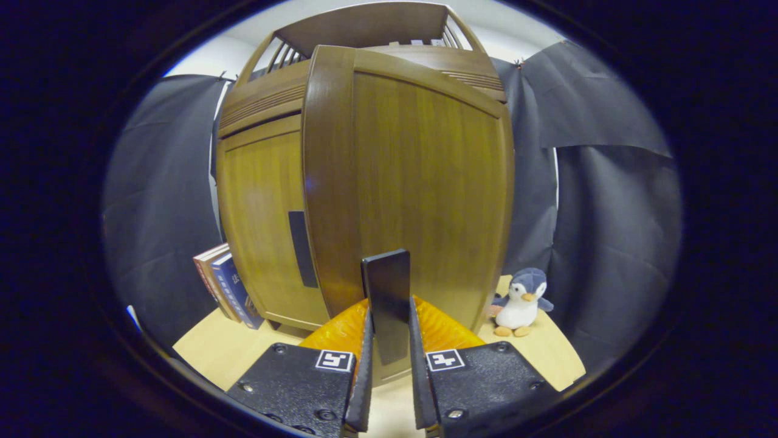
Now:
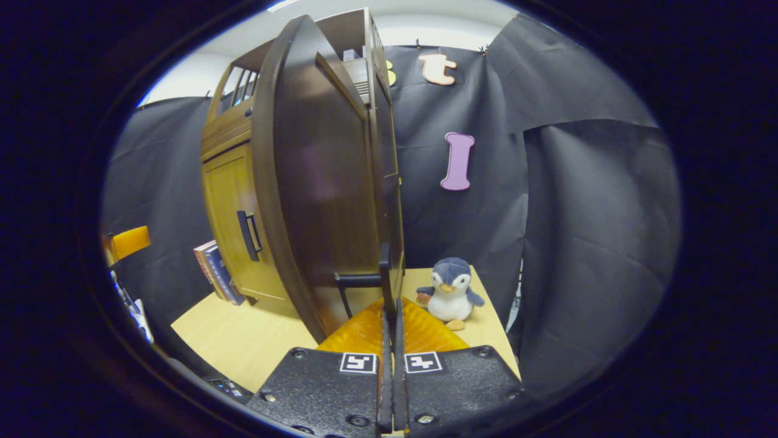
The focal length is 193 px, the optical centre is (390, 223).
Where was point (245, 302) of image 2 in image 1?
[265, 325]
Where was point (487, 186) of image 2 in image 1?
[520, 196]
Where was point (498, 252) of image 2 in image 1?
[527, 260]
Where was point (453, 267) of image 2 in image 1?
[536, 277]
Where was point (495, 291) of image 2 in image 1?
hidden
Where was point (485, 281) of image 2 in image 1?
hidden
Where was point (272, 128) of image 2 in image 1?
moved
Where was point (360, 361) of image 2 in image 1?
on the gripper
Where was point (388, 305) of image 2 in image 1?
on the gripper
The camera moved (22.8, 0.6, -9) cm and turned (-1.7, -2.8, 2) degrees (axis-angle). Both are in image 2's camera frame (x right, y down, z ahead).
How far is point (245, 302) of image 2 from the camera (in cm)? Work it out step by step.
In image 1: (265, 325)
Lens distortion: too large to triangulate
Depth ≈ 58.4 cm
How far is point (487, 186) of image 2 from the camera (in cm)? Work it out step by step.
In image 1: (520, 196)
Lens distortion: too large to triangulate
Depth ≈ 85.7 cm
